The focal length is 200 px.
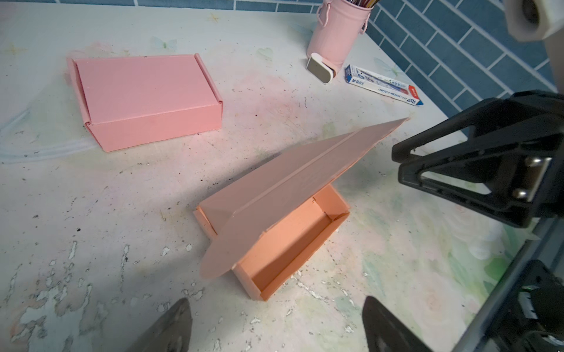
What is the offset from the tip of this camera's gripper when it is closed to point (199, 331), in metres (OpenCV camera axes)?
(-0.072, 0.075, 0.099)

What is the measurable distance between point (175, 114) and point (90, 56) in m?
0.20

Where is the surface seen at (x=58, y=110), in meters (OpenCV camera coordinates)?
(-0.278, -0.100, 0.255)

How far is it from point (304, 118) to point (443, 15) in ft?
1.66

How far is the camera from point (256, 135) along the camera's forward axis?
31.9cm

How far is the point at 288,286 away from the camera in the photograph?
0.761 feet

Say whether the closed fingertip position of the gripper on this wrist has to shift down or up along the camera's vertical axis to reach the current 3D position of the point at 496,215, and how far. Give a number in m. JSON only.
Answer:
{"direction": "up", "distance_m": 0.036}

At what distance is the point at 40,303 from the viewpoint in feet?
0.57

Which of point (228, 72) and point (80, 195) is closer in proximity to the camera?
point (80, 195)

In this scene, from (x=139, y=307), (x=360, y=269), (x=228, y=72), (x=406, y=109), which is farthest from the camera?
(x=406, y=109)

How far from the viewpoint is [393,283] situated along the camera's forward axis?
0.876 feet

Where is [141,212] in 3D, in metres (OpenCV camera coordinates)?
(-0.152, 0.021, 0.226)

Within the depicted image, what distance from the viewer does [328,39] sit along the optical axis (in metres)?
0.41

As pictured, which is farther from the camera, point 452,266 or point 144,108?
point 452,266

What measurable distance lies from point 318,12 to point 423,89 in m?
0.41

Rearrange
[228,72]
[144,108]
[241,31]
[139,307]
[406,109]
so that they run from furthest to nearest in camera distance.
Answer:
[406,109] > [241,31] > [228,72] > [144,108] > [139,307]

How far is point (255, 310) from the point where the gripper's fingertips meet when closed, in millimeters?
137

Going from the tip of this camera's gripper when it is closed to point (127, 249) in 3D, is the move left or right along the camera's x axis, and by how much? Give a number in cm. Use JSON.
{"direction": "left", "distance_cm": 15.3}

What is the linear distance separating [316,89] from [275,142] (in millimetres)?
179

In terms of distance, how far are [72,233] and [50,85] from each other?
0.692 ft

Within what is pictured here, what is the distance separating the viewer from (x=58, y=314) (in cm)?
17.3

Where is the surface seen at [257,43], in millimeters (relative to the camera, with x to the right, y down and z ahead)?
(-38, -307, 437)

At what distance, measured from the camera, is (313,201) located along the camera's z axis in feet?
0.95

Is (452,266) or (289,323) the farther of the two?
(452,266)

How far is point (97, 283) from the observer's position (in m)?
0.19

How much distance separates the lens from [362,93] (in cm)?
45.8

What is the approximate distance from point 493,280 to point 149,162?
540mm
